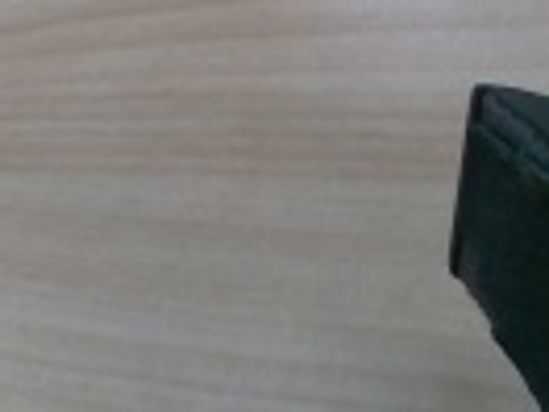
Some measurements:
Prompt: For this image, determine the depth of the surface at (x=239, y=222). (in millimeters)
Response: 142

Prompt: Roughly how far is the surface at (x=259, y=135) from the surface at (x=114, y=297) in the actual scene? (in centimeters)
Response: 3.7

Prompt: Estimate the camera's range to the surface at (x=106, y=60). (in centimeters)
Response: 16.2

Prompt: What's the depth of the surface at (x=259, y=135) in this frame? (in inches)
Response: 6.0

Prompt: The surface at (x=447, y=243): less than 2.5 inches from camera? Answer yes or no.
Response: No

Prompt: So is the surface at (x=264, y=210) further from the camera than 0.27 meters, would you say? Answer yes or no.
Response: No

